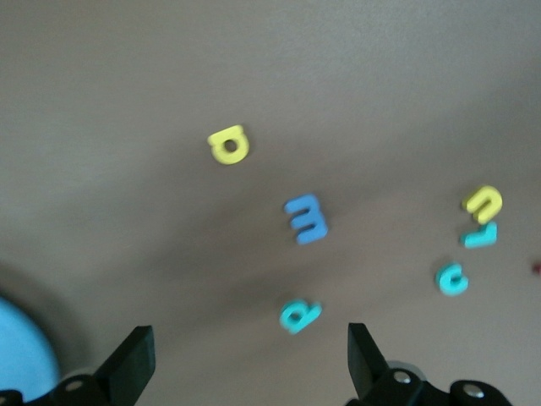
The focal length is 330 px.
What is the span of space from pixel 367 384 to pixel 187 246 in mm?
183

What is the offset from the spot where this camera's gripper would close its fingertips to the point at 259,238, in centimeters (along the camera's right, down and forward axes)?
(0.0, -3.6, 10.0)

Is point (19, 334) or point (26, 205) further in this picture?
point (19, 334)

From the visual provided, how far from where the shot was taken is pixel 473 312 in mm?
289

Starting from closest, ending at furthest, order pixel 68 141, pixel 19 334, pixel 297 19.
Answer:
pixel 297 19
pixel 68 141
pixel 19 334

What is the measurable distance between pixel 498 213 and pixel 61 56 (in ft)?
1.14

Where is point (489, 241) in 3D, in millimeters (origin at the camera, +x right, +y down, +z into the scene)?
(175, 28, 262)

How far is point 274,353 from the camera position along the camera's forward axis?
0.30m

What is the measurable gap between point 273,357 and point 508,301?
0.704ft

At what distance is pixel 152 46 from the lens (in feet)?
0.73

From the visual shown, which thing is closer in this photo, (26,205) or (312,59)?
(312,59)

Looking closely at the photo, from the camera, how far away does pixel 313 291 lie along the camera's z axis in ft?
0.92

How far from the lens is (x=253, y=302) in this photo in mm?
282

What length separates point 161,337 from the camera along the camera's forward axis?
0.29m

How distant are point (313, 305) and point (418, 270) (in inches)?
3.69

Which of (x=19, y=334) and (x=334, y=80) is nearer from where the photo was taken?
(x=334, y=80)

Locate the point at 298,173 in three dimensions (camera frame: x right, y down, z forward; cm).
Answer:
(1.9, -2.5, 24.9)

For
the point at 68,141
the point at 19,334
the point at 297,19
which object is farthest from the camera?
the point at 19,334

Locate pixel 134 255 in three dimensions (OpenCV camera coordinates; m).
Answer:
(-0.113, 0.040, 0.267)

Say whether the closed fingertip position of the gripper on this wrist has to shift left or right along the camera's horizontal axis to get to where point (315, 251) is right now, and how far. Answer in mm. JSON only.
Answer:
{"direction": "right", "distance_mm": 45}

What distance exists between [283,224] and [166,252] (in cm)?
9.8

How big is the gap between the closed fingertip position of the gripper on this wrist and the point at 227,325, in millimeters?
134

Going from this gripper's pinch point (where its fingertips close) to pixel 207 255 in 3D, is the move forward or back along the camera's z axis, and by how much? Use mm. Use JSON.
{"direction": "forward", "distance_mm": 104}

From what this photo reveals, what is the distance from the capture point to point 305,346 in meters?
0.30

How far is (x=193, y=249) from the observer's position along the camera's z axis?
0.27m

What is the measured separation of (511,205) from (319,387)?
0.765ft

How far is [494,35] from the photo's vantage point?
223 millimetres
